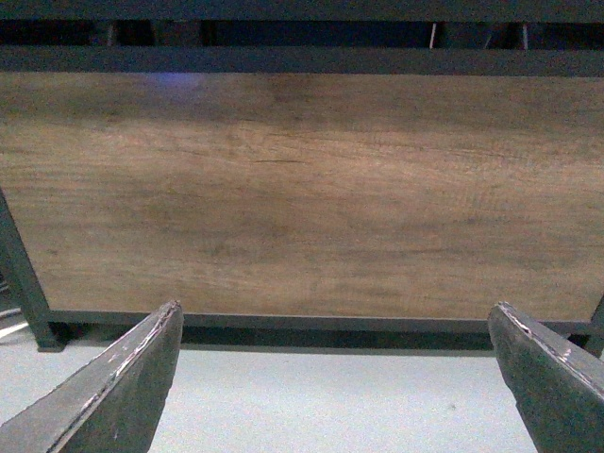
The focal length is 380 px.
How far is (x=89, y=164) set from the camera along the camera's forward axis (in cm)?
51.5

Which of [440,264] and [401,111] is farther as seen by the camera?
[440,264]

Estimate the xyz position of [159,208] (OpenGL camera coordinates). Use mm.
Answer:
(-209, 34, -547)

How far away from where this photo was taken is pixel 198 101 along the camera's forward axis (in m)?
0.46

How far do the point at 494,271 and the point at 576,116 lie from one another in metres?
0.24

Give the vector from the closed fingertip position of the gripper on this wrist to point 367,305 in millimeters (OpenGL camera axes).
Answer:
(103, -103, -535)

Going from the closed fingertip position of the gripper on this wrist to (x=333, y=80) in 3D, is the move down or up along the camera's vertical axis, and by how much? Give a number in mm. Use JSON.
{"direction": "up", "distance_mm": 203}

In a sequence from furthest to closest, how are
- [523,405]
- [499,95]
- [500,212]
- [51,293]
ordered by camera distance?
[51,293], [500,212], [499,95], [523,405]

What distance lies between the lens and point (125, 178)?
0.52m

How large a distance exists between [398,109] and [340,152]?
9.0 centimetres

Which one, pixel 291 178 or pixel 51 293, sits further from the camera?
pixel 51 293

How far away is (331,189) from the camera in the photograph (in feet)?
1.72

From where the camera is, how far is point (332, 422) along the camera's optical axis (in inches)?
24.17

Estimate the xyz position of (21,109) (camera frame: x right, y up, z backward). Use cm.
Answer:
(-35.6, 15.5, -47.1)

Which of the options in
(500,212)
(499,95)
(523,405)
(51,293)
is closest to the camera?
(523,405)

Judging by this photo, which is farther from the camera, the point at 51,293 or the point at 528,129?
the point at 51,293

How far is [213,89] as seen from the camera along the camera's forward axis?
0.46 m

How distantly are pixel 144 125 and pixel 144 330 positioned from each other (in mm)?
463

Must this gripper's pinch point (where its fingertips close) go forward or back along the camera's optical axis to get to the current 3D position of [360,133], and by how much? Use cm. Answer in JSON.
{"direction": "forward", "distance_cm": 38.1}

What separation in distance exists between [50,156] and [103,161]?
0.07 meters

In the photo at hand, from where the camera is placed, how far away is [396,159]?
0.50 m

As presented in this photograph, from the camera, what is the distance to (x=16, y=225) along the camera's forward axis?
561mm

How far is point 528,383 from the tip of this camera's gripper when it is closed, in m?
0.05

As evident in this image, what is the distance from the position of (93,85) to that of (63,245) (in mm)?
261

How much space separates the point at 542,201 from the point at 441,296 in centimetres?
20.6

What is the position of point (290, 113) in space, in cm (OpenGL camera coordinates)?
(-1.5, 14.6, -46.7)

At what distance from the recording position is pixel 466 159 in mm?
497
